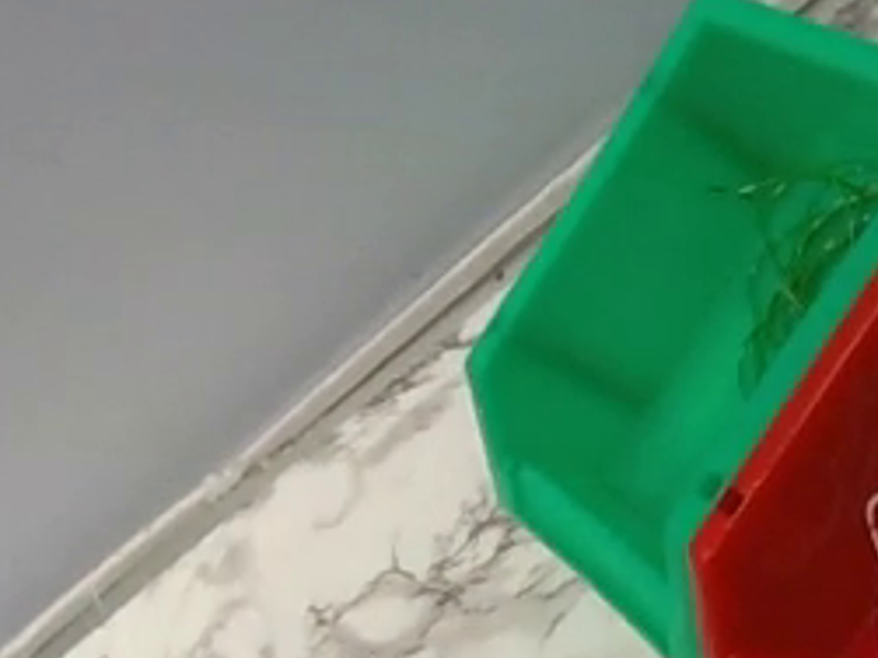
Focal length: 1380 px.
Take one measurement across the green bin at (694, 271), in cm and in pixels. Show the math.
Actual size ≈ 17.9 cm
Opposite edges: (567, 559), (829, 28)
Size in the image = √((829 - 567)² + (559 - 28)²) = 592 px
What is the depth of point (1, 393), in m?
0.631
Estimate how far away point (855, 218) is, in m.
0.447
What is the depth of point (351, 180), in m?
0.568
